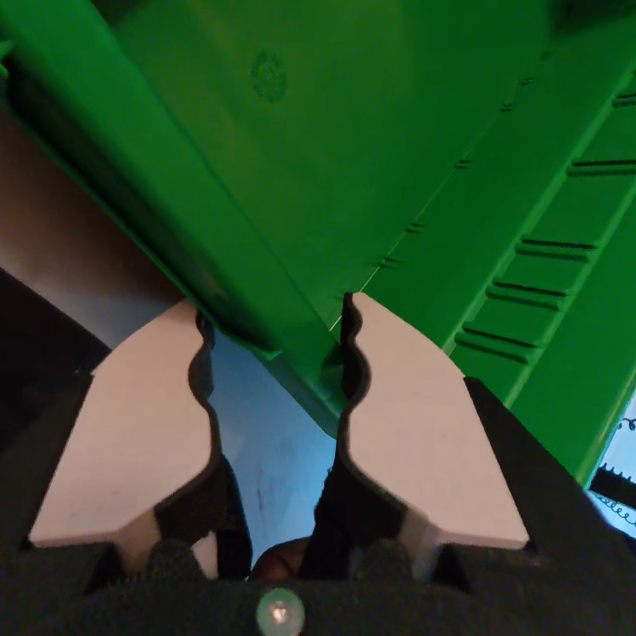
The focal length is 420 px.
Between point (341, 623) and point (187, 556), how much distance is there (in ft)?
0.07

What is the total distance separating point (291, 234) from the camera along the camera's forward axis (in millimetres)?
164

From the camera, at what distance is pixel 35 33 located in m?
0.06

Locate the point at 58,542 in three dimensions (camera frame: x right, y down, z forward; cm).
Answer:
(-3.8, 3.3, 5.7)

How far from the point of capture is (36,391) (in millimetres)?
99

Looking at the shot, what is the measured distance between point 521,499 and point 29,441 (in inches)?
3.37

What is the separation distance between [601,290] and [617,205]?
4.1 centimetres

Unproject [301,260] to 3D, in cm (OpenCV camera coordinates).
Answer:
(-0.8, -2.3, 16.9)

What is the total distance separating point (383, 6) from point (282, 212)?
0.09 metres

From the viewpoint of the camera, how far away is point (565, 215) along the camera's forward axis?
0.18 m

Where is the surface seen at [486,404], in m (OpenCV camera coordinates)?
(0.034, 0.018, 0.090)

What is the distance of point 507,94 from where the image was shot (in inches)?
9.46

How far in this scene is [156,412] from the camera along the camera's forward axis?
8.0 centimetres

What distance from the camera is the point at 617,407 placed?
0.418ft

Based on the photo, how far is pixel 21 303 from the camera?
3.84 inches

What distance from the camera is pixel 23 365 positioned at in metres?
0.10
